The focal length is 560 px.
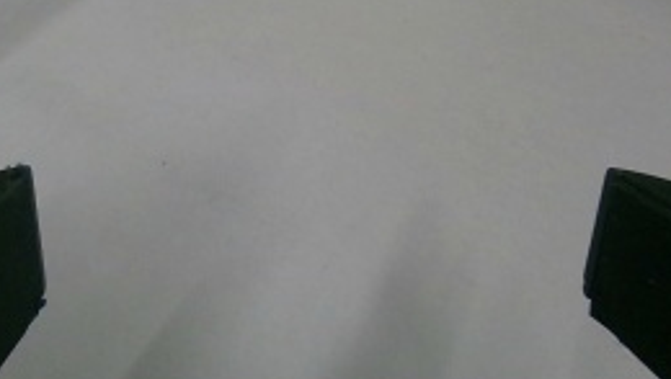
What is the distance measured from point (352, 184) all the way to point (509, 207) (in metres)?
0.048

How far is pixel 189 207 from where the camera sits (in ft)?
0.490

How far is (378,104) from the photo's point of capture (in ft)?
0.622

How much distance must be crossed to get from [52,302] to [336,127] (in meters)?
0.097

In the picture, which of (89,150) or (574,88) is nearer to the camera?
(89,150)

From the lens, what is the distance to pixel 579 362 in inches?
5.97

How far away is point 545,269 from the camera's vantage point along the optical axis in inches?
6.55

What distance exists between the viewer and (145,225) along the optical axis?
5.63 inches

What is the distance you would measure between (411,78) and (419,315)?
90 millimetres

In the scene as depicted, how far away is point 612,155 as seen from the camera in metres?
0.201

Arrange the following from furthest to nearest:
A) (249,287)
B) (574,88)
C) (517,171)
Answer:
(574,88) → (517,171) → (249,287)

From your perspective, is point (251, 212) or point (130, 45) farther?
point (130, 45)

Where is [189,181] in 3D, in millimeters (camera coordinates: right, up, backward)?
(-41, 2, -154)

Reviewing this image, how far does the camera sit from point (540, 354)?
0.150m

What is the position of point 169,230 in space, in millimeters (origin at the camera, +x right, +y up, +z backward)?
(-44, -11, -144)

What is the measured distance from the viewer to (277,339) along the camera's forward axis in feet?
0.443

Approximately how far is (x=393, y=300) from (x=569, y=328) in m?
0.047

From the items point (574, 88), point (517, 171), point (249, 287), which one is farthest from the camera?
point (574, 88)

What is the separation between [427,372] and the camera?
0.140 m

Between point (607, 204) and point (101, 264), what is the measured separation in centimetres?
10.9

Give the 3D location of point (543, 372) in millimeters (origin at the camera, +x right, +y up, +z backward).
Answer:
(50, -44, -148)

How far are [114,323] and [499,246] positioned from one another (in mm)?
106
